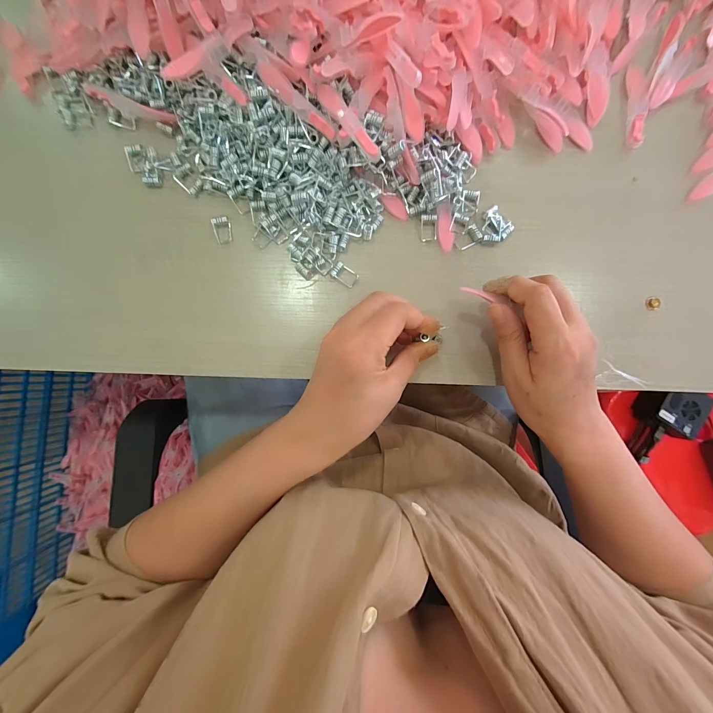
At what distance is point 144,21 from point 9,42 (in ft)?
0.539

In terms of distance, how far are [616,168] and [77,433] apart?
1041 millimetres

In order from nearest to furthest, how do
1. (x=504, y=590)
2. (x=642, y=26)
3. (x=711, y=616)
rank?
(x=504, y=590) < (x=711, y=616) < (x=642, y=26)

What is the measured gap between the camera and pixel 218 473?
24.7 centimetres

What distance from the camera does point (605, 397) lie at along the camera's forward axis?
55.0 centimetres

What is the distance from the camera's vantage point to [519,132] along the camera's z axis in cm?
28.6

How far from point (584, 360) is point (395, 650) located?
8.00 inches

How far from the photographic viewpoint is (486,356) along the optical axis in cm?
26.9

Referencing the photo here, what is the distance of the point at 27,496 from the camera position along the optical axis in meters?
0.663

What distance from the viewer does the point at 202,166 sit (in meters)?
0.284

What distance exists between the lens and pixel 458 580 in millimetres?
173

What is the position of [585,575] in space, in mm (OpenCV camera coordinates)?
(135, 129, 188)

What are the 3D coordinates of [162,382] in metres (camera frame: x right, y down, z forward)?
(-0.468, 0.062, 0.772)

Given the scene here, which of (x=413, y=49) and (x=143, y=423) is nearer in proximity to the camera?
(x=413, y=49)

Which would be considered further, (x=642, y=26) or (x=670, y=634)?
(x=642, y=26)

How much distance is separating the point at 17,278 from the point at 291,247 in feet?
2.359

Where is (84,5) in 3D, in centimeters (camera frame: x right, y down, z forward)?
(-22.9, -29.5, 27.0)

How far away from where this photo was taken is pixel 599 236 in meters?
0.278

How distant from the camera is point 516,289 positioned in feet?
0.716

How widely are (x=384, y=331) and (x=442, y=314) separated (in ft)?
0.300

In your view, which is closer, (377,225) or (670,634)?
(670,634)

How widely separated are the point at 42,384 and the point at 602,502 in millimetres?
984

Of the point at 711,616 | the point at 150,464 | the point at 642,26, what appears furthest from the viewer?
the point at 150,464
